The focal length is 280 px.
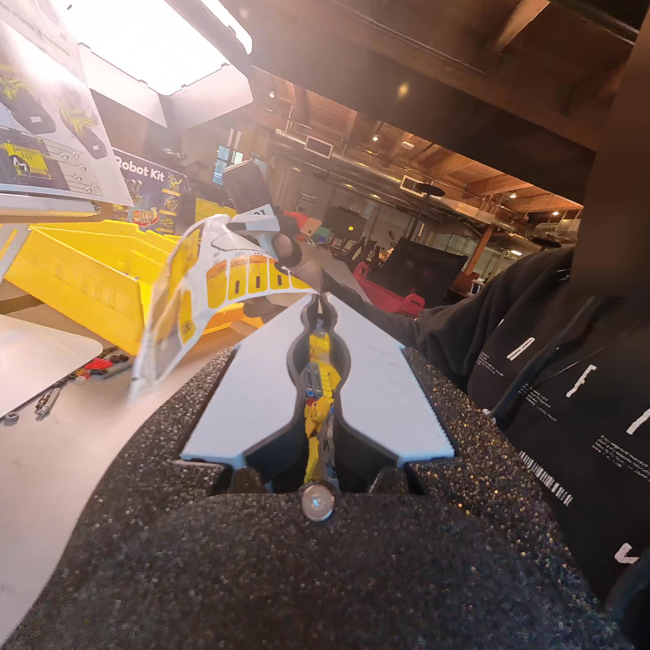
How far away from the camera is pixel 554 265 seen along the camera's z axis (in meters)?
0.342

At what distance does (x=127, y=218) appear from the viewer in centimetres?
60.0

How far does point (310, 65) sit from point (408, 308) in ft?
12.619

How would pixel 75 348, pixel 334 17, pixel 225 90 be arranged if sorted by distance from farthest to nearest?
pixel 334 17, pixel 225 90, pixel 75 348

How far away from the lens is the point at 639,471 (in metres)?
0.194

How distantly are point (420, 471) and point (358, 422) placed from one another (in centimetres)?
1.7

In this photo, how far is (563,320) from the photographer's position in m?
0.302

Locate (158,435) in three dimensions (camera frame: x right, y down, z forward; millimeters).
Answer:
(-40, 27, 68)

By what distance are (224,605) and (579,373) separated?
33.2 centimetres

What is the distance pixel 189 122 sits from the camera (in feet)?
2.060

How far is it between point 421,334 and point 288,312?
0.382 metres

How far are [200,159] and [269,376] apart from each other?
81.0 centimetres

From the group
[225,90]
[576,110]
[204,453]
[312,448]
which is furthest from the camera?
[576,110]

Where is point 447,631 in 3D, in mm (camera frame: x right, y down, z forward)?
(17, 42, 38)

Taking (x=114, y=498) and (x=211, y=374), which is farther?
(x=211, y=374)

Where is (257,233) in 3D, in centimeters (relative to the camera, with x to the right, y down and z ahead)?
(-5.7, -7.6, 23.8)

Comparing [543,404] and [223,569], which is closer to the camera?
[223,569]

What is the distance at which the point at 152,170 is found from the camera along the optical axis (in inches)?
23.58

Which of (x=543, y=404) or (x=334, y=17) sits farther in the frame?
(x=334, y=17)

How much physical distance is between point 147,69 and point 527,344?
2.700 ft

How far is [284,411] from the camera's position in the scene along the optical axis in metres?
0.074

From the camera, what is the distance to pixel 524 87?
3.237 meters

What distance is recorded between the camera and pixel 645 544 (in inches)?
7.04
